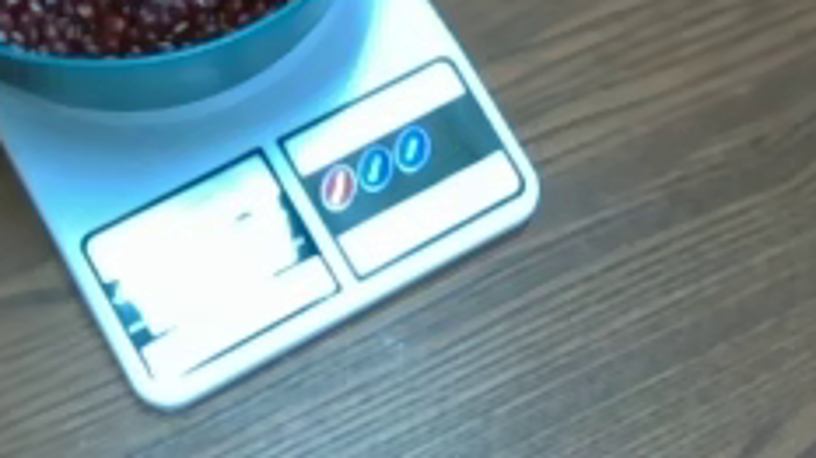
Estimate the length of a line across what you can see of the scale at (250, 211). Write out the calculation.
True size ≈ 15.1 cm
Edge pixels: (58, 245), (451, 37)
Size in the image = √((451 - 58)² + (245 - 37)²) = 445 px
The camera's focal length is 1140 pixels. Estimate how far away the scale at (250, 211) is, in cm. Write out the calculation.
Distance = focal length · true size / size in the image = 1140 · 15.1 / 445 = 38.7 cm
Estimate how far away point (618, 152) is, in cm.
40.9
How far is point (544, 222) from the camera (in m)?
0.399
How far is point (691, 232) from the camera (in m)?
0.401
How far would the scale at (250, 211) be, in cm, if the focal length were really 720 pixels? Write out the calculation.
Distance = focal length · true size / size in the image = 720 · 15.1 / 445 = 24.4 cm
